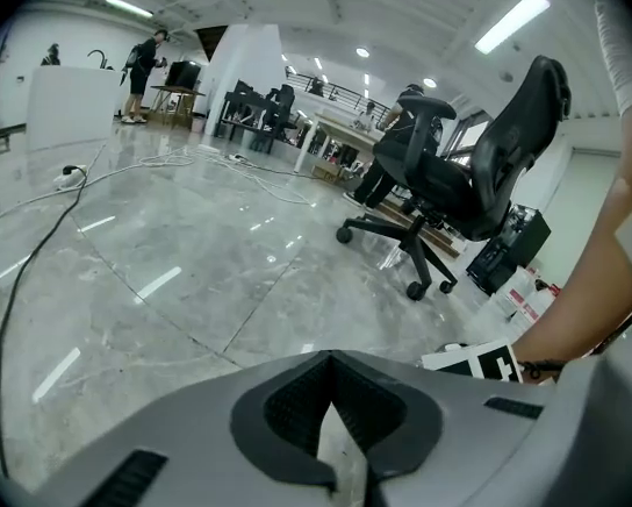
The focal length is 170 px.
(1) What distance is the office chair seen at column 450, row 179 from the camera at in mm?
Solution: Somewhere near 497 millimeters.
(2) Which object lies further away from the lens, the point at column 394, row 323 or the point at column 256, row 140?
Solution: Probably the point at column 256, row 140.
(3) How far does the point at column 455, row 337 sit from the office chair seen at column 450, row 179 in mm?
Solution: Looks like 575 millimeters.
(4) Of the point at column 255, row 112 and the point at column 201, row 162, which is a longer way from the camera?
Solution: The point at column 255, row 112 lies farther out.
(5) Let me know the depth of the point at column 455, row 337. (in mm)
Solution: 488 millimeters.
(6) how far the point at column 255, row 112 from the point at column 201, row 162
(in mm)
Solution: About 2669 millimeters, straight-line.
